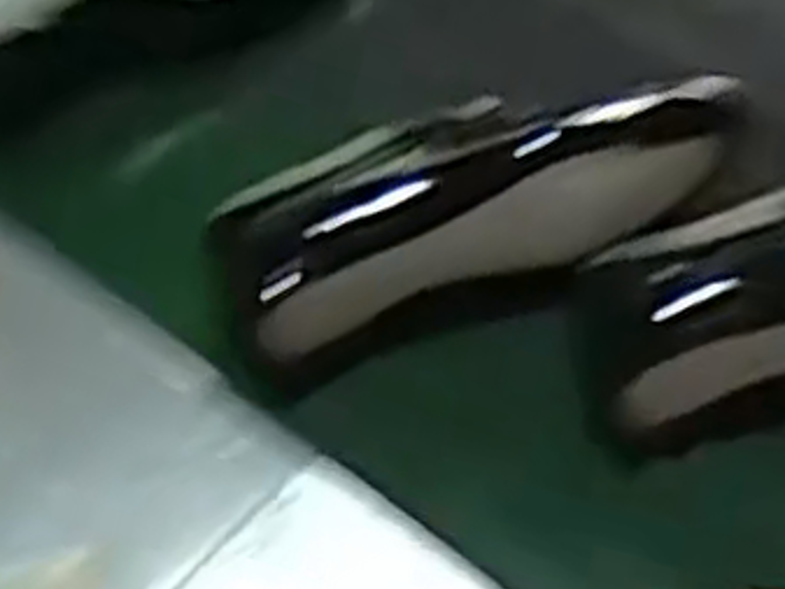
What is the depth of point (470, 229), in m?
0.776
